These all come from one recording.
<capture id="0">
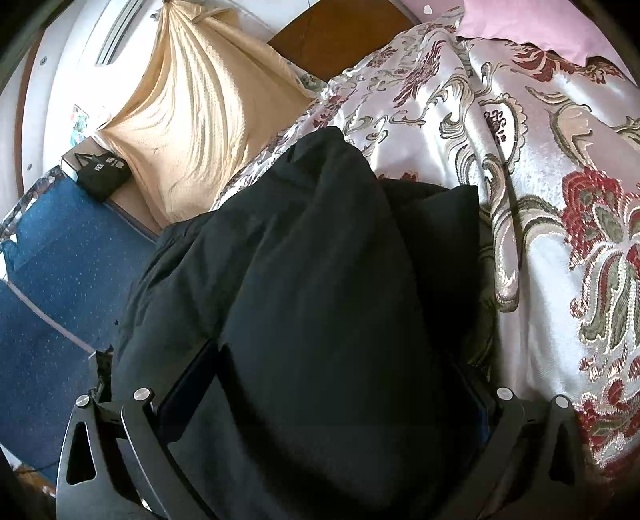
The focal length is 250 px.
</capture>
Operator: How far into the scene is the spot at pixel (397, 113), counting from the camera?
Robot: 259 millimeters
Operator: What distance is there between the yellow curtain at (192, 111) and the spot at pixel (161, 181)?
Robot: 449 millimeters
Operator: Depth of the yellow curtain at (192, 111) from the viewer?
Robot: 1017 millimeters
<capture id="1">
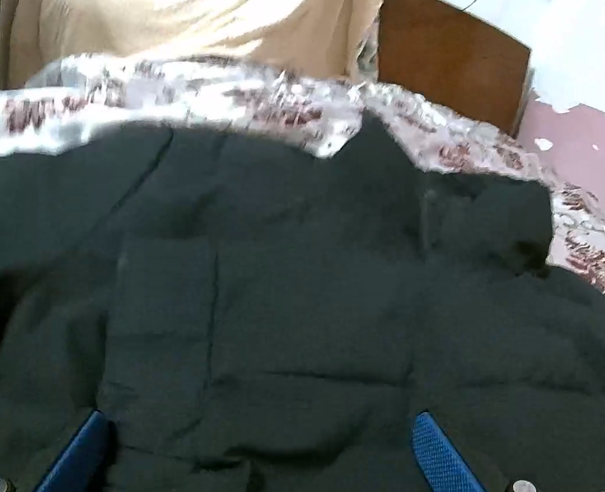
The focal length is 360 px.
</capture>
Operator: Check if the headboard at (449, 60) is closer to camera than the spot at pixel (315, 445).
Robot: no
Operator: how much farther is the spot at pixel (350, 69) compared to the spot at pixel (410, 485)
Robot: 1172 millimeters
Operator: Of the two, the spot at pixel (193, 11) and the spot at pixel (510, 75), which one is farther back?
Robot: the spot at pixel (510, 75)
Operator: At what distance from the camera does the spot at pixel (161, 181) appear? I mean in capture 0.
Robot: 1165 millimeters
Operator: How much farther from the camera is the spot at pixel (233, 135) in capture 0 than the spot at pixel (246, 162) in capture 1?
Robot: 747 millimeters
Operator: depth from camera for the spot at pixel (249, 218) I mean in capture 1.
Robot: 195 millimeters
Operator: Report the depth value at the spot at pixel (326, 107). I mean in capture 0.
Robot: 542 millimeters
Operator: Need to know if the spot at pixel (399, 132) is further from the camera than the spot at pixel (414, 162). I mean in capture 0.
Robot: yes
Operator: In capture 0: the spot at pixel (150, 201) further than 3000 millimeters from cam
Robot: no
